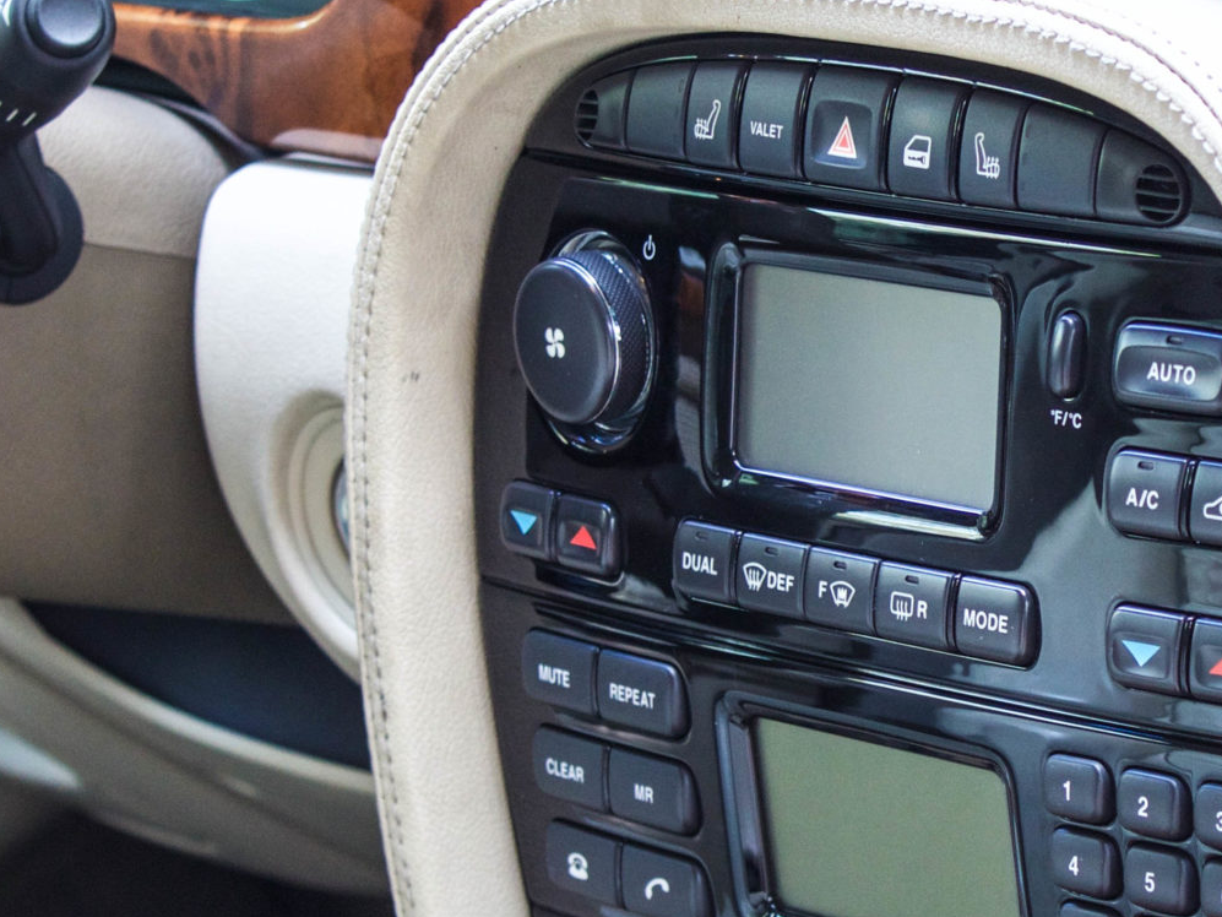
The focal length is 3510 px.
Say the depth of the black stalk lever.
Roughly 36.5 in.
Let me know the depth of the button row above display at column 886, row 140.
About 31.6 in.
